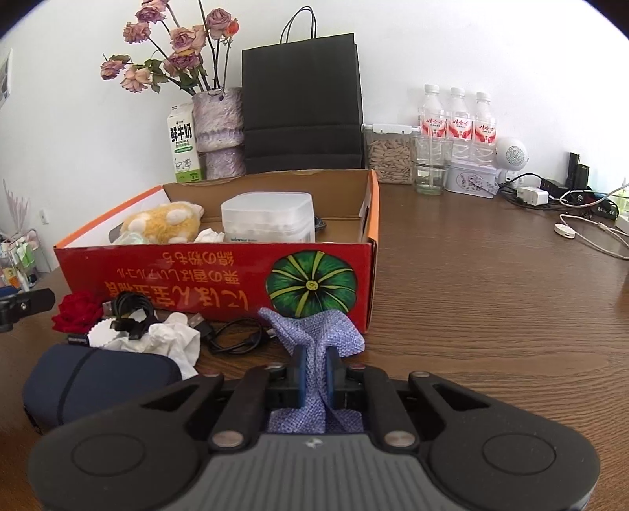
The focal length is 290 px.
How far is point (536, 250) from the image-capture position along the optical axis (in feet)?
0.982

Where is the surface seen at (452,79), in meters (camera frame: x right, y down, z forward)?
(0.308, -0.460, 0.485)

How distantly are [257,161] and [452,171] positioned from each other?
1.335ft

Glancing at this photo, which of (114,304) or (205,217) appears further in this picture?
(205,217)

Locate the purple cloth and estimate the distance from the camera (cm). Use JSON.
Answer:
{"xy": [314, 334], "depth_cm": 15.3}

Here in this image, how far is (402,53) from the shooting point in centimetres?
48.0

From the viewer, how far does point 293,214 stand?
18.8 centimetres

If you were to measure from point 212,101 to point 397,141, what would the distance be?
40.5 cm

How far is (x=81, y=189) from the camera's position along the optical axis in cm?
87.4

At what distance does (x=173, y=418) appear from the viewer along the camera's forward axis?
59 millimetres

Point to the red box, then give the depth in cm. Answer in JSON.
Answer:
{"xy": [220, 275], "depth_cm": 19.0}

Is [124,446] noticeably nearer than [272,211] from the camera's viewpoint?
Yes

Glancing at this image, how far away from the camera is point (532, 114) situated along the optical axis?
0.464 meters

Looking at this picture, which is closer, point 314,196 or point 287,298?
point 287,298

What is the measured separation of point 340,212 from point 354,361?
0.817 ft

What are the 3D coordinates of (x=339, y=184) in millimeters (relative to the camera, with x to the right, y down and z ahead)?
(32, -128, 361)

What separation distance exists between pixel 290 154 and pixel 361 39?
0.333 metres

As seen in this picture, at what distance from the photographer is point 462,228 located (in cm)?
35.9

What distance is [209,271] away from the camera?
0.624 ft
